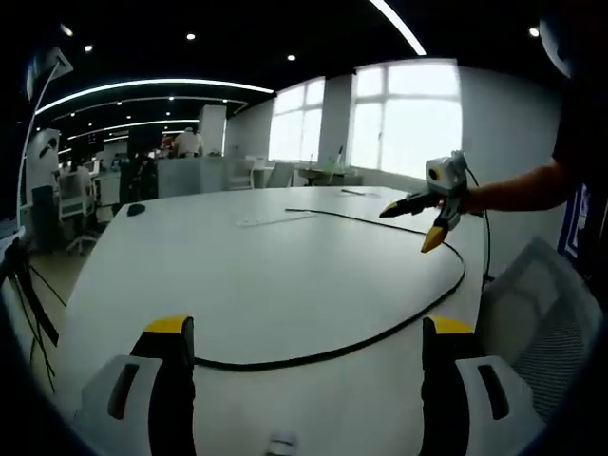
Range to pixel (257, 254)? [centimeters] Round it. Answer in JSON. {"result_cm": 41}
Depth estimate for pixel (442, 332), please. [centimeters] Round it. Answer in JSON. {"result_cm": 7}
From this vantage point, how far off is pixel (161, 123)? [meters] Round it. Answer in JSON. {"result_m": 4.64}
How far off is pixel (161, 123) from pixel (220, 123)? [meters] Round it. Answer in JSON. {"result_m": 2.27}
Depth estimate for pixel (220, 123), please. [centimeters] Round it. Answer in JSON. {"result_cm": 498}
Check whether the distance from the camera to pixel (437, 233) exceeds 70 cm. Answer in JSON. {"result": false}
